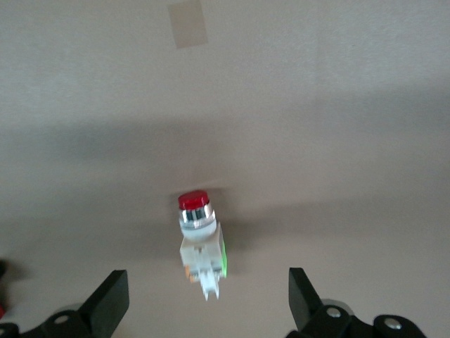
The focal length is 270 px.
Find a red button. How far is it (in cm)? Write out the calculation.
Location: (194, 200)
Endpoints: (178, 204), (207, 196)
Apparent size = sqrt((207 - 178)^2 + (204 - 196)^2) = 30 px
Physical size: about 2.3 cm
Depth = focal length * physical size / apparent size = 270 * 2.3 / 30 = 20.7 cm
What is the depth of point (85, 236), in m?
0.24
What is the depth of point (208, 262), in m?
0.21
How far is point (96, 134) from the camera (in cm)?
21.4
